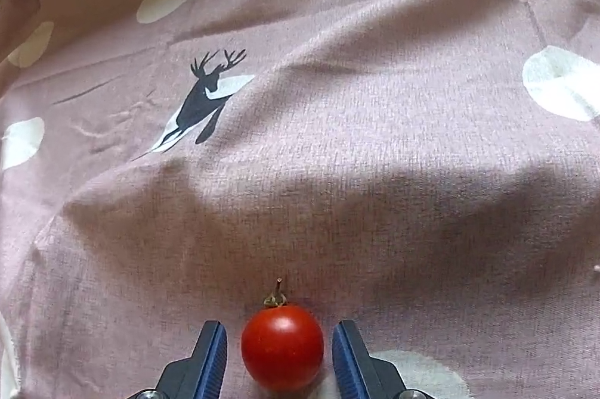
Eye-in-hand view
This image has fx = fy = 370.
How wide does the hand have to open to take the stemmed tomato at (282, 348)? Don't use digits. Three centimetres.
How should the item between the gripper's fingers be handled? Gently, with a light grip
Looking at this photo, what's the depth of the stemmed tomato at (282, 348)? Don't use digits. Eleven centimetres.
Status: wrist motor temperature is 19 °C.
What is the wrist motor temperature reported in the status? The wrist motor temperature is 19 °C.
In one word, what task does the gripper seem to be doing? Grasping
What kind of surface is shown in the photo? It is a wrinkled pinkish cloth with pale spots and a dark deer print.
